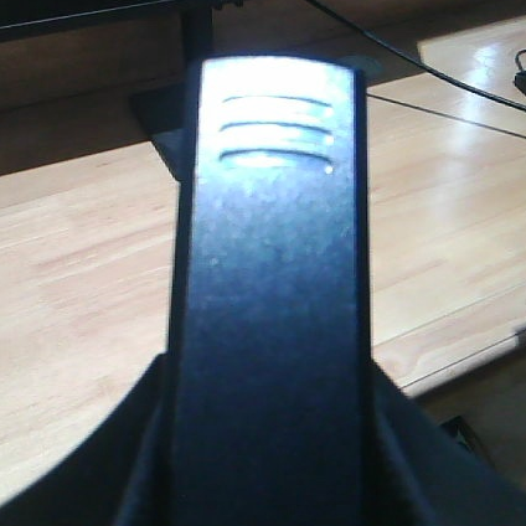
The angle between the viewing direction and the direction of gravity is 45°.
